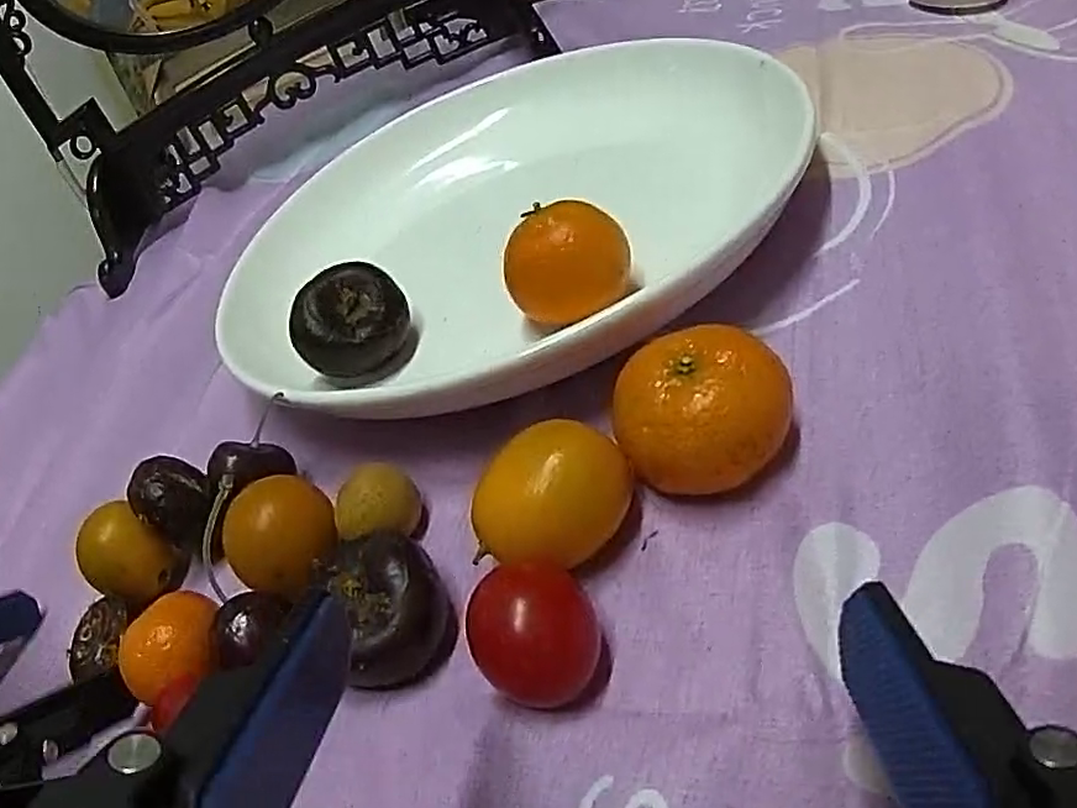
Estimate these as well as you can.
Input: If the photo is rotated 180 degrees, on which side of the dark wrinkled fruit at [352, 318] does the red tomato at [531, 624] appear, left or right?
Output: left
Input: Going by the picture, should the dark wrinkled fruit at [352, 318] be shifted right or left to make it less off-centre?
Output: right
